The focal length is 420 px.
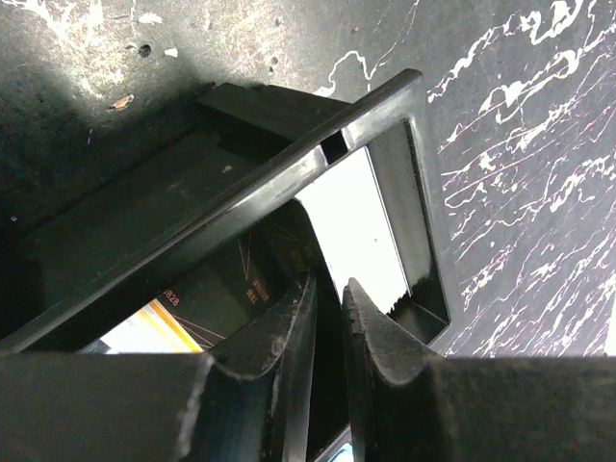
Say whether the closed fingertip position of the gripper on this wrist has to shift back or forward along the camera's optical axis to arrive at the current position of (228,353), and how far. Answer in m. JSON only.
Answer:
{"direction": "back", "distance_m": 0.069}

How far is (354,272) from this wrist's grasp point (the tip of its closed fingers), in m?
0.012

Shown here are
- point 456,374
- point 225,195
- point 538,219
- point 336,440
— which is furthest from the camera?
point 538,219

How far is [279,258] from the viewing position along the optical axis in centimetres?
15.2

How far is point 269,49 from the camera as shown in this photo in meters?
0.168

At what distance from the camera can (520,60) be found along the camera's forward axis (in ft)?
0.863

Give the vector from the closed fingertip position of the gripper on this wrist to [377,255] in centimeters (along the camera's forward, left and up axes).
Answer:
(1.0, -2.0, 1.0)

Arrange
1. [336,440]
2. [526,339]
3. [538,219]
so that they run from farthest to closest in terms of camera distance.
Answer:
[526,339] → [538,219] → [336,440]

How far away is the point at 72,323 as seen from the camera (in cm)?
8.8

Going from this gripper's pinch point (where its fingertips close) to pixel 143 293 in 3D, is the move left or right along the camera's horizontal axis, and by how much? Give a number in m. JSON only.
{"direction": "left", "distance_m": 0.043}

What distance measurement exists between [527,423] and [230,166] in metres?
0.116

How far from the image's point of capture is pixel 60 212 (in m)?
0.148

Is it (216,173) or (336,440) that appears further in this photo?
(336,440)

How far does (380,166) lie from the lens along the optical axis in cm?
14.1

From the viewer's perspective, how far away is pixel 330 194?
0.437ft

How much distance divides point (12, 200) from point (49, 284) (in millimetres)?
42

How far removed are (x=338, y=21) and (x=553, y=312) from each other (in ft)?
1.519

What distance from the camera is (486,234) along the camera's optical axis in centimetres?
32.3

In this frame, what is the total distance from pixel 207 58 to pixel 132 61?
26 mm

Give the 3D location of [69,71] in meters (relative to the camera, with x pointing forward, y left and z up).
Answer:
(0.135, 0.075, 0.050)

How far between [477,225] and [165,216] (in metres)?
0.253

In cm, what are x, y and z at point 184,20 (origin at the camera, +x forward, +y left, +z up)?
(14.7, 4.3, 7.3)

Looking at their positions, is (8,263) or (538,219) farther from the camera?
(538,219)

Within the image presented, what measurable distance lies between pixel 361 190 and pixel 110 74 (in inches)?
3.61

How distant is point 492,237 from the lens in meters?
0.330

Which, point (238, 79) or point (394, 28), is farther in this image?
point (394, 28)

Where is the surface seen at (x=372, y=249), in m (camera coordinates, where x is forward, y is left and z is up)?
(0.156, -0.025, -0.007)
